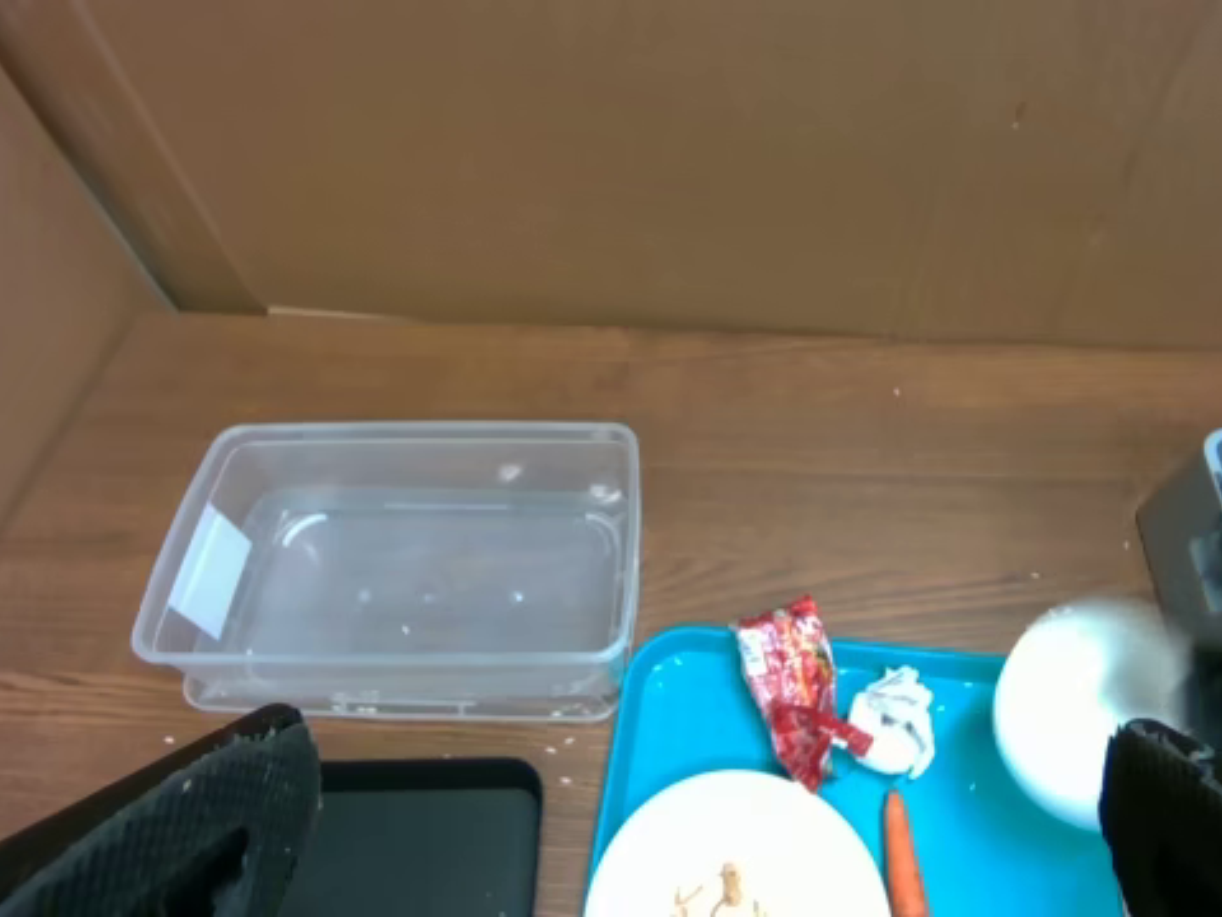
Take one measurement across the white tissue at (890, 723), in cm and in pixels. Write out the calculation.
Actual size ≈ 6.5 cm
Opposite edges: (886, 674), (895, 773)
Size in the image = √((895 - 886)² + (773 - 674)²) = 99 px
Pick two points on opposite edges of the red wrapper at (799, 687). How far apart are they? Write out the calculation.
Actual size ≈ 10.9 cm
Opposite edges: (768, 612), (829, 760)
Size in the image = √((829 - 768)² + (760 - 612)²) = 160 px
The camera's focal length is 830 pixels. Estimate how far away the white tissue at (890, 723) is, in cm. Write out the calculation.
Distance = focal length × actual size / size in the image = 830 × 6.5 / 99 = 54.5 cm
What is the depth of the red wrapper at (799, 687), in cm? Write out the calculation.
Distance = focal length × actual size / size in the image = 830 × 10.9 / 160 = 56.5 cm
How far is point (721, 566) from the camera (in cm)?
66.5
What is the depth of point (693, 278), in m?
0.771
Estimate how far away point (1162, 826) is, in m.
0.084
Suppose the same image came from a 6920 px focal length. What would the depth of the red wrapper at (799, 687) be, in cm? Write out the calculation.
Distance = focal length × actual size / size in the image = 6920 × 10.9 / 160 = 471.4 cm
